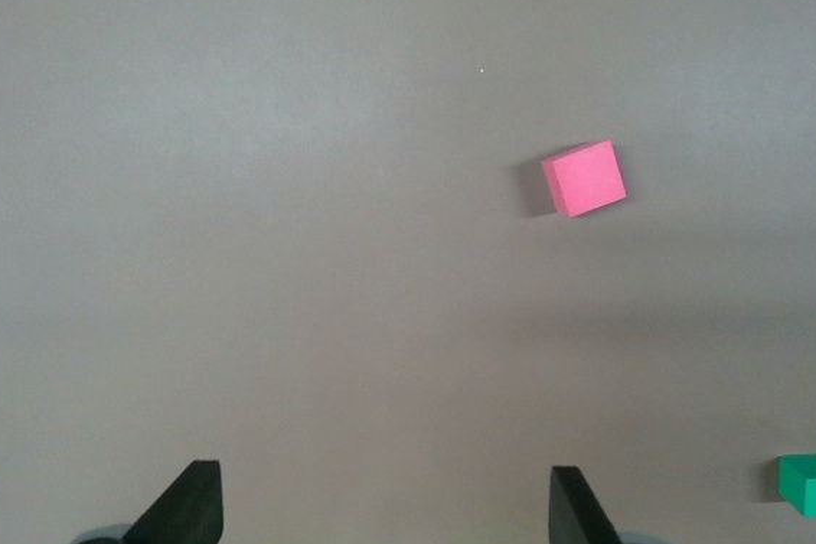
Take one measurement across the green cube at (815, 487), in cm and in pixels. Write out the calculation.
Actual size ≈ 6.9 cm
Endpoints: (815, 455), (815, 515)
Size in the image = 515 - 455 = 60 px
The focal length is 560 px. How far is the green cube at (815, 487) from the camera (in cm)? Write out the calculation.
Distance from the camera = focal length * actual size / size in the image = 560 * 6.9 / 60 = 64.4 cm
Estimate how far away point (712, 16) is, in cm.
56.7
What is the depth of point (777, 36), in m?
0.57
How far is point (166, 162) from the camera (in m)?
0.62
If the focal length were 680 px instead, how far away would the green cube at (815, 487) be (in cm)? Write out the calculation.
Distance from the camera = focal length * actual size / size in the image = 680 * 6.9 / 60 = 78.2 cm
